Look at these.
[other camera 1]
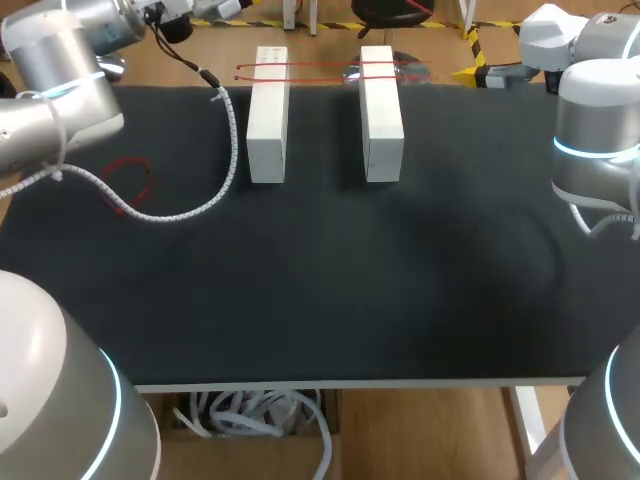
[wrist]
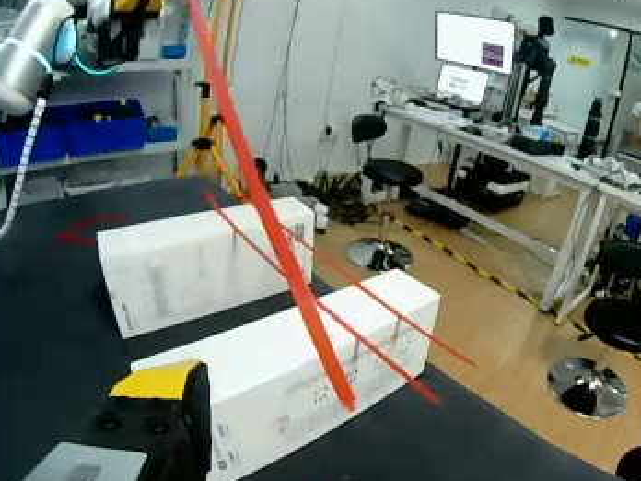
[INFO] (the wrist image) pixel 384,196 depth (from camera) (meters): 2.93
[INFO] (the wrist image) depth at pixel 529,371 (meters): 1.39
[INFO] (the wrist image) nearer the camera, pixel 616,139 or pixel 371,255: pixel 371,255
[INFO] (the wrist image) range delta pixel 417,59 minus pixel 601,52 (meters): -0.63
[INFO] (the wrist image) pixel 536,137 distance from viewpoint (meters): 1.62
